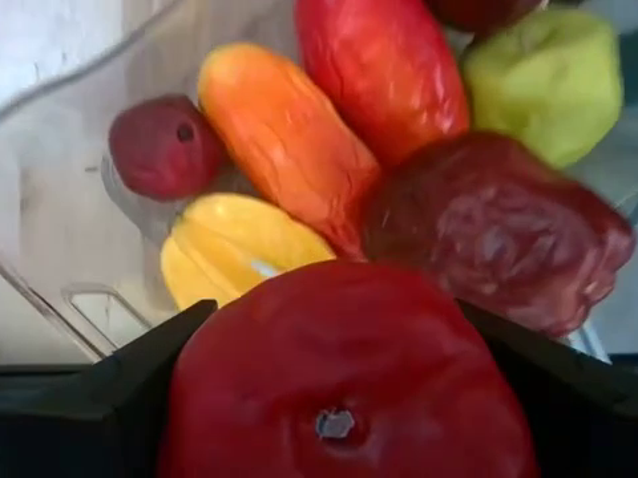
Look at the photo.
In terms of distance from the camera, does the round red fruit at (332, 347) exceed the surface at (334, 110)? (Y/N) N
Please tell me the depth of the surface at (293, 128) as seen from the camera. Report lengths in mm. 176 millimeters
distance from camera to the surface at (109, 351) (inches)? 9.2 inches
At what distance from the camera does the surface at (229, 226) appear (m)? 0.182 meters
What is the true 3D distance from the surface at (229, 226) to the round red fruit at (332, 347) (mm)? 123 millimeters
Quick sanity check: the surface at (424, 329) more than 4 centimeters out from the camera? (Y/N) Y
